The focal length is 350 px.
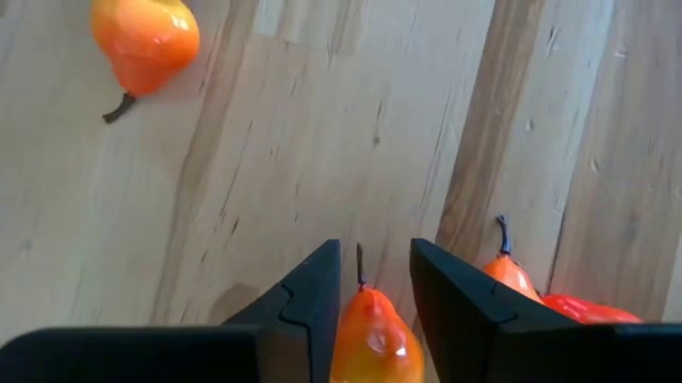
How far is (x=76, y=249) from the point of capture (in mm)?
128

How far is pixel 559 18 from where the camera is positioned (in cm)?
13.2

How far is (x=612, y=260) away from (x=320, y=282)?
0.382 ft

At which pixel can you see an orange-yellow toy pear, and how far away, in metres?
(367, 330), 0.105 metres

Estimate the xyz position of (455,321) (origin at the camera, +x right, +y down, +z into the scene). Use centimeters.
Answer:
(2.3, 2.7, 7.3)

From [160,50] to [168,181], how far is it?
0.046 meters

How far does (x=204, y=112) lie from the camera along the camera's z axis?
131 mm

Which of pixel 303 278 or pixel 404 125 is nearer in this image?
pixel 303 278

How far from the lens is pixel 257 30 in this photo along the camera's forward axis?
0.132 meters

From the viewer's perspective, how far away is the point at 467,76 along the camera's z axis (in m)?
0.131

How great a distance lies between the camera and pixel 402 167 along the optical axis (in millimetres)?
129

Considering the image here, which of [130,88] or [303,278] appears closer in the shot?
[303,278]

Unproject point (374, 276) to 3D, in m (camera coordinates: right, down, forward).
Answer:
(0.010, 0.031, 0.127)

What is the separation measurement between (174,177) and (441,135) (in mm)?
102

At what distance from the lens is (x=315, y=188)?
0.423ft

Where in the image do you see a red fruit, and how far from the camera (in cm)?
(591, 312), 11.3 cm

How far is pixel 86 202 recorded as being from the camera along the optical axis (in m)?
0.129

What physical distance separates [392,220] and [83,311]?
120 millimetres
